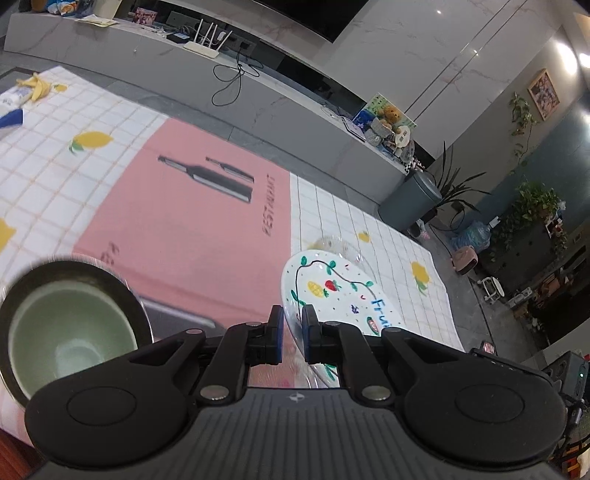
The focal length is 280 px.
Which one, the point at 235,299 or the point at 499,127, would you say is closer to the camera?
the point at 235,299

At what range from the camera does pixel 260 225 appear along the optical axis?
1.403 ft

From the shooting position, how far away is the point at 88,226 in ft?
0.837

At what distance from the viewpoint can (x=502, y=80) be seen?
1.244m

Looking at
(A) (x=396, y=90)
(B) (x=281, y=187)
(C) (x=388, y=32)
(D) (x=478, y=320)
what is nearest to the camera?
(B) (x=281, y=187)

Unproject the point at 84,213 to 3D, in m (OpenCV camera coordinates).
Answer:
(-0.256, -0.040, 0.259)

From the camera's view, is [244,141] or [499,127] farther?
[499,127]

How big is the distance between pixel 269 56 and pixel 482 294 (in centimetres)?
266.9

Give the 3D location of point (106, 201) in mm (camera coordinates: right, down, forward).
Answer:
(-243, -59, 288)

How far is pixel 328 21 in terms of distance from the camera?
1065mm

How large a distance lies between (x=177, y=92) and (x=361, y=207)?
1258 mm

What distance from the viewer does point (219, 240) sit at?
1.193 feet

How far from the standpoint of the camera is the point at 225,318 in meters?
0.300

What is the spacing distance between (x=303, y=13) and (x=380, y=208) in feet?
4.219

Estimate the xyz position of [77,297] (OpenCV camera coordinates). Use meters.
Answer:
(-0.152, 0.035, 0.144)

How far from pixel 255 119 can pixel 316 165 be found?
1.490ft

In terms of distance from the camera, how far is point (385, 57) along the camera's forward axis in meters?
1.277

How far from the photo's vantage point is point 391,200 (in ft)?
5.483

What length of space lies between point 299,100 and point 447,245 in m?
1.833

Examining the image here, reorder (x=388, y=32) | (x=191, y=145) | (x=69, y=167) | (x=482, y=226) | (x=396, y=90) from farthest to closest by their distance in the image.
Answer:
(x=482, y=226) > (x=396, y=90) > (x=388, y=32) > (x=191, y=145) > (x=69, y=167)

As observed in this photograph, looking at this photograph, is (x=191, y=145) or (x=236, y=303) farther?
(x=191, y=145)

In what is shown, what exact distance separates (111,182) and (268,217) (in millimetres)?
254

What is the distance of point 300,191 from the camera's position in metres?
0.556
